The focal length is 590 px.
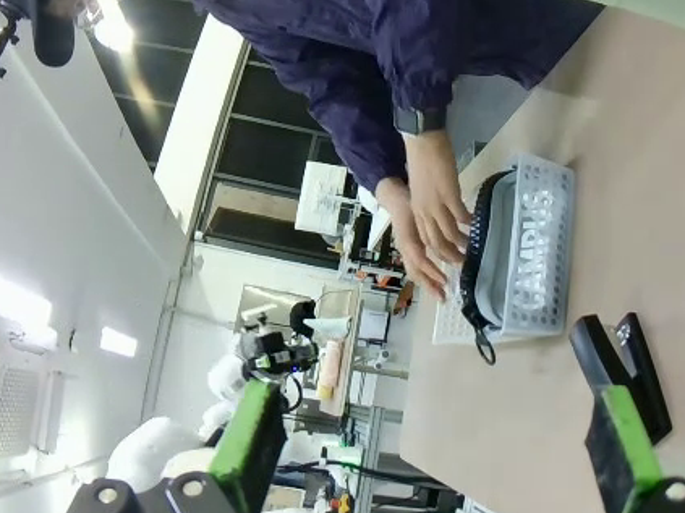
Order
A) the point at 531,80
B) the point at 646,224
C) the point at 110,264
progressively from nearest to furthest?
the point at 646,224
the point at 531,80
the point at 110,264

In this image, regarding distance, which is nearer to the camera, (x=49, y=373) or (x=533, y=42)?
(x=533, y=42)

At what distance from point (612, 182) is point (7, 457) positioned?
128.78 inches

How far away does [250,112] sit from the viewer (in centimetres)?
654.6

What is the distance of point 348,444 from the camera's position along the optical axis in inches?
111.48

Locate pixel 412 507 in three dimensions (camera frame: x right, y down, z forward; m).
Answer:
(0.311, 1.210, 2.630)

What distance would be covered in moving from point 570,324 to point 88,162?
3.627m

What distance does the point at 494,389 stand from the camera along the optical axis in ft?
2.520

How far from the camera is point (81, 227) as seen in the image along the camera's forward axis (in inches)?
143.27

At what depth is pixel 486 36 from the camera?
2.524ft

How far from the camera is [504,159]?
0.903m

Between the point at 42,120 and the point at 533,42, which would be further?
the point at 42,120

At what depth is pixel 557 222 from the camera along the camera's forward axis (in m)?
0.616

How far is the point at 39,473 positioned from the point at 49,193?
1.679 m

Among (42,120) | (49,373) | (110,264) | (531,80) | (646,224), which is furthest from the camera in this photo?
(110,264)

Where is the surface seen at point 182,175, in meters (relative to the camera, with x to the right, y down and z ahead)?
(-1.753, -0.857, 6.174)

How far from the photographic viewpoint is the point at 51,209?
3143mm

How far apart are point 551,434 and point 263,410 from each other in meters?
0.520

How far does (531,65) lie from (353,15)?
292 millimetres

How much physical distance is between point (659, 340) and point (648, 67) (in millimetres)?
265

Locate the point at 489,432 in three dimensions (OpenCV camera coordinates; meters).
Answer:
(0.194, 0.240, 0.749)

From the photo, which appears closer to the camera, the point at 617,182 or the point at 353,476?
the point at 617,182

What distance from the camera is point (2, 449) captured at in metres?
2.672
